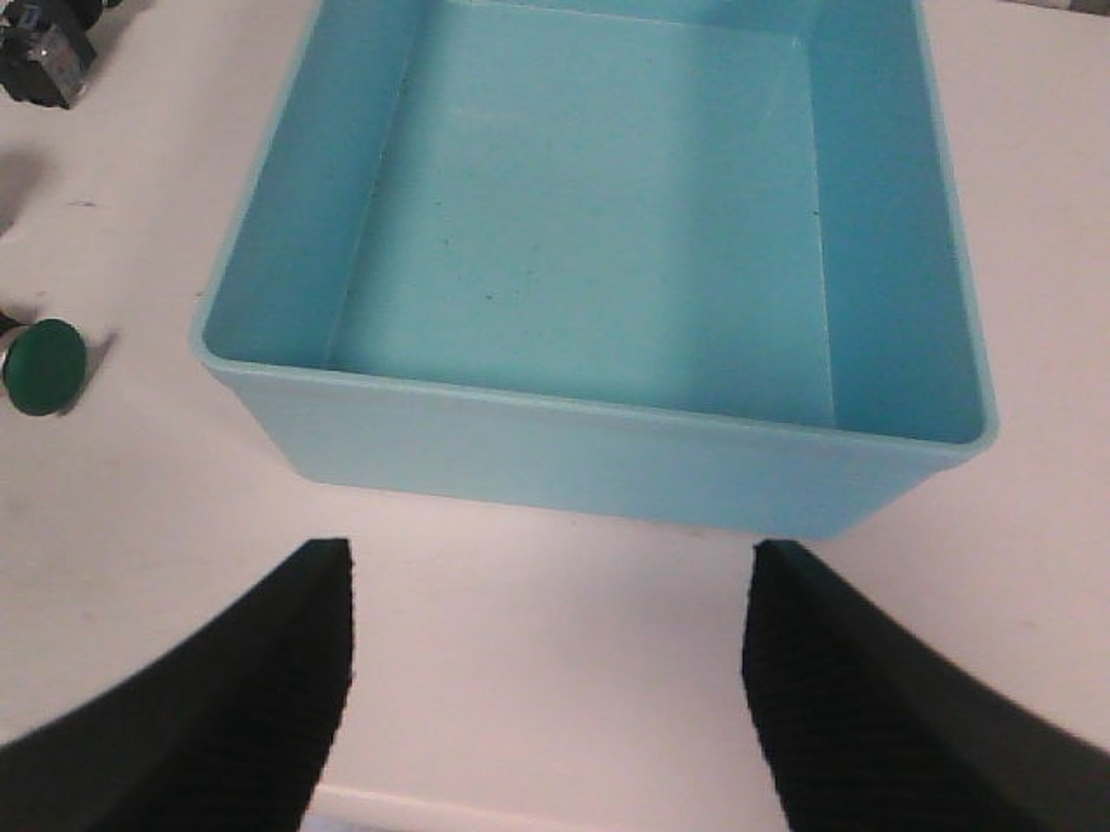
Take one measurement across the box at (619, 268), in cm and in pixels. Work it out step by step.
Actual size: about 23.3 cm
Opposite edges: (219, 268), (966, 268)
Size in pixels = 966 - 219 = 747 px
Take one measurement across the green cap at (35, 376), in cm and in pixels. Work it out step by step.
Actual size: about 3.5 cm
Opposite edges: (12, 400), (77, 335)
Size in pixels = sqrt((77 - 12)^2 + (400 - 335)^2) = 92 px
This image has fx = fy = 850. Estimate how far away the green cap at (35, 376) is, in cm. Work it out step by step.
Distance = focal length * actual size / size in pixels = 850 * 3.5 / 92 = 32.3 cm
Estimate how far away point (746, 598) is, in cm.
32.3
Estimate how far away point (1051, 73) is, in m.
0.481
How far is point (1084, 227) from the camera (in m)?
0.428
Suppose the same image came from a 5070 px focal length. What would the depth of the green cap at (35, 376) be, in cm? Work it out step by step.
Distance = focal length * actual size / size in pixels = 5070 * 3.5 / 92 = 192.9 cm
